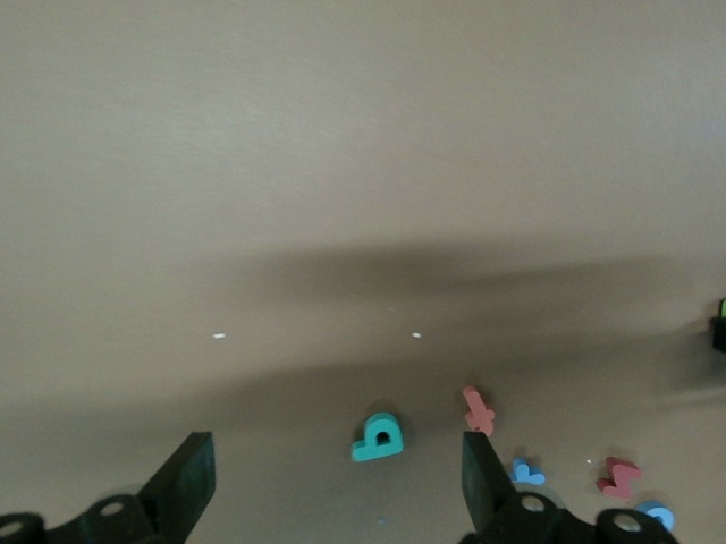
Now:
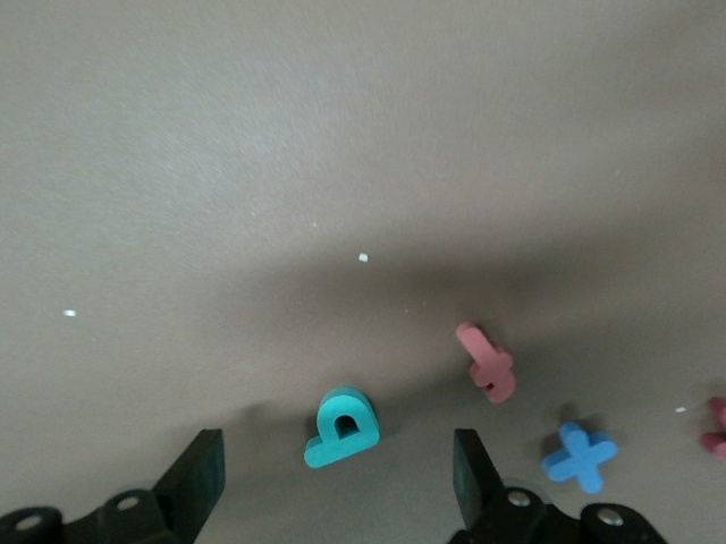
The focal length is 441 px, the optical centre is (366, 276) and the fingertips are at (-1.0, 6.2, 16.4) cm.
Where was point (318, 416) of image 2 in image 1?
[366, 429]
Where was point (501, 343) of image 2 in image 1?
[489, 403]
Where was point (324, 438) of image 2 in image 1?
[367, 443]
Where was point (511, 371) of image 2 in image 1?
[492, 421]
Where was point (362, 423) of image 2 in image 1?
[393, 438]
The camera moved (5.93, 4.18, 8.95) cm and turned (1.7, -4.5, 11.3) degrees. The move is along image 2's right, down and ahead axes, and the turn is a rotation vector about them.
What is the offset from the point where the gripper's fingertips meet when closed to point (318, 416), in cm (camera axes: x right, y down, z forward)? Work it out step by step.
Match in image 1: (366, 429)
Lens distortion: small
Corrected for the turn = (366, 429) rotated by (-1.7, 4.5, -11.3) degrees = (433, 438)
Disparity in x = 433 − 318 = 115 px
Pixels from centre = 433 − 366 = 67 px
Depth = (focal length × move right − pixels from centre × move ahead) / disparity = (441 × 5.93 − 67 × 8.95) / 115 = (2615.13 − 599.65) / 115 = 2015.48 / 115 = 17.5 cm
Right of the camera = (x − centre x) × depth / focal length = (318 − 366) × 17.5 / 441 = -1.9 cm
Down from the camera = (y − centre y) × depth / focal length = (416 − 276) × 17.5 / 441 = 5.6 cm
From the fingertips = (right, down, depth) − fingertips = (-1.9, 5.6, 17.5) − (-1.0, 6.2, 16.4) = (-0.9, -0.6, 1.1) cm
Would closing now pinch that exact spot? maybe
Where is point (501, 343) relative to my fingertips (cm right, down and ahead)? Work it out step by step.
Match in image 1: (489, 403)
Lens distortion: small
Corrected for the turn = (489, 403) rotated by (-1.7, 4.5, -11.3) degrees = (553, 390)
Disparity in x = 553 − 501 = 52 px
Pixels from centre = 553 − 366 = 187 px
Depth = (focal length × move right − pixels from centre × move ahead) / disparity = (441 × 5.93 − 187 × 8.95) / 52 = (2615.13 − 1673.65) / 52 = 941.48 / 52 = 18.1 cm
Right of the camera = (x − centre x) × depth / focal length = (501 − 366) × 18.1 / 441 = 5.5 cm
Down from the camera = (y − centre y) × depth / focal length = (343 − 276) × 18.1 / 441 = 2.7 cm
From the fingertips = (right, down, depth) − fingertips = (5.5, 2.7, 18.1) − (-1.0, 6.2, 16.4) = (6.5, -3.5, 1.7) cm
Would closing now pinch that exact spot? no
